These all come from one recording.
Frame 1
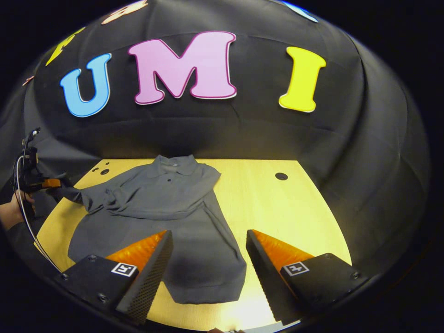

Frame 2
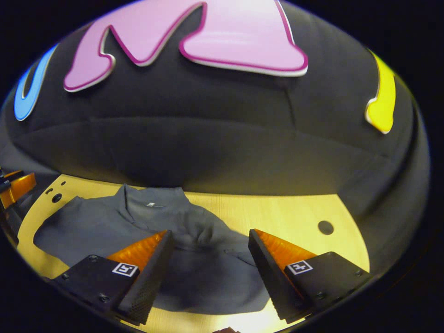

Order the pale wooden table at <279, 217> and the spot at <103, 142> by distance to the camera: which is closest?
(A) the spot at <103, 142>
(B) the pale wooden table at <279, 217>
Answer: (A) the spot at <103, 142>
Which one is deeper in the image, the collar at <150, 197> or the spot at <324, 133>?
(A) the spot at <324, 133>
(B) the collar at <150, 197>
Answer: (B) the collar at <150, 197>
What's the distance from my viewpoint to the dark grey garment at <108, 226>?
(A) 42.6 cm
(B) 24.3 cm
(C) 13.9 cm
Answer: (B) 24.3 cm
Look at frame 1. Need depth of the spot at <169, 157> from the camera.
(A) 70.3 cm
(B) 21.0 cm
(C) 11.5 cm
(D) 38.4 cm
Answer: (A) 70.3 cm
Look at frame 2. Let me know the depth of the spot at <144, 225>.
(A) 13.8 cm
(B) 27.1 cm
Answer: (B) 27.1 cm
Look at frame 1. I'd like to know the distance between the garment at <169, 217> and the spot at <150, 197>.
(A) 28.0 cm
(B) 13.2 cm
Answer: (B) 13.2 cm
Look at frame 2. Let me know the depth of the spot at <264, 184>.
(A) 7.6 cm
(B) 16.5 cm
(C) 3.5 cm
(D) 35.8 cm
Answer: (D) 35.8 cm
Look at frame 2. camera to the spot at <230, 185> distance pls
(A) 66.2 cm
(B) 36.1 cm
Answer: (B) 36.1 cm
